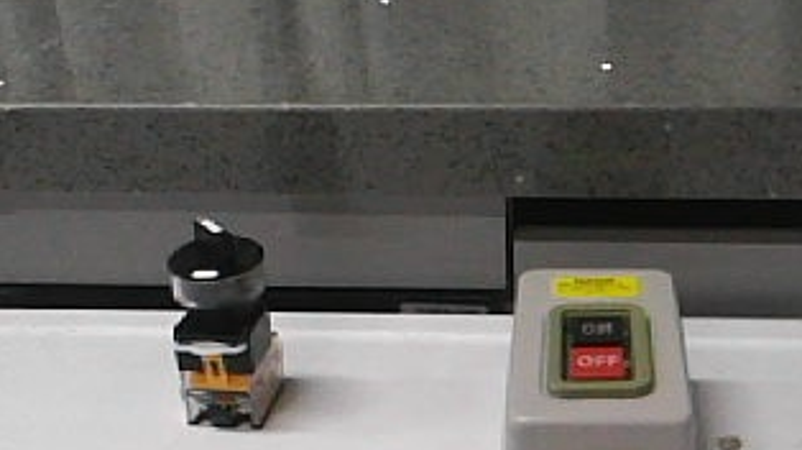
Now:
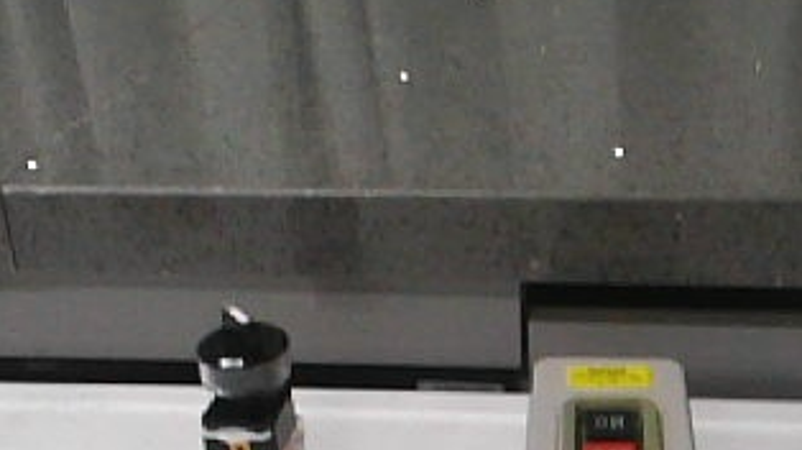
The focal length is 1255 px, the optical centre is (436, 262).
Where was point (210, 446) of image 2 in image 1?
[183, 361]
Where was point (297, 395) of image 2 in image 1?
[274, 316]
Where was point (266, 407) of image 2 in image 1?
[241, 320]
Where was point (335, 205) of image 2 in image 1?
[313, 120]
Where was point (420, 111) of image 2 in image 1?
[401, 32]
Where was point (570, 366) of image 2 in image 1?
[556, 277]
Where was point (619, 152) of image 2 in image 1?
[607, 66]
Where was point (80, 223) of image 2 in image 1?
[48, 139]
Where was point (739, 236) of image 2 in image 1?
[731, 145]
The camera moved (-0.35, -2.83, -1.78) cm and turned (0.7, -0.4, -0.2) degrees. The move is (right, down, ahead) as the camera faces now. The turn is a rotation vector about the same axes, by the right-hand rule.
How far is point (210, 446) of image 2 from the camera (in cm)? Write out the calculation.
Same point in image 1: (183, 361)
Lens distortion: small
Corrected for the turn = (183, 361) rotated by (-0.7, 0.4, 0.2) degrees = (191, 375)
Disparity in y = 375 - 446 = -71 px
Pixels from centre = 375 - 262 = 113 px
Depth = (focal length · move down - pixels from centre · move ahead) / disparity = (1255 · (-2.83) - 113 · (-1.78)) / (-71) = (-3551.65 - (-201.14)) / (-71) = -3350.51 / (-71) = 47.2 cm
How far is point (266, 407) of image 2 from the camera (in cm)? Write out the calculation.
Same point in image 1: (241, 320)
Lens distortion: small
Corrected for the turn = (241, 320) rotated by (-0.7, 0.4, 0.2) degrees = (250, 335)
Disparity in y = 335 - 407 = -72 px
Pixels from centre = 335 - 262 = 73 px
Depth = (focal length · move down - pixels from centre · move ahead) / disparity = (1255 · (-2.83) - 73 · (-1.78)) / (-72) = (-3551.65 - (-129.94)) / (-72) = -3421.71 / (-72) = 47.5 cm
